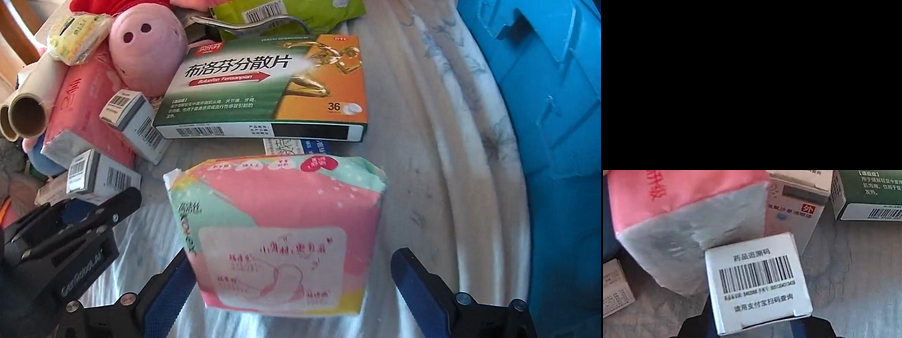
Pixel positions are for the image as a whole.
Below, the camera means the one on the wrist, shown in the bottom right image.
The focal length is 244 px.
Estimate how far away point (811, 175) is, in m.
0.094
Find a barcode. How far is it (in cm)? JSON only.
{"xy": [759, 281], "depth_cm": 7.2}
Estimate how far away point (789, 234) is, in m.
0.078
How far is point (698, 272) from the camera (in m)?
0.092
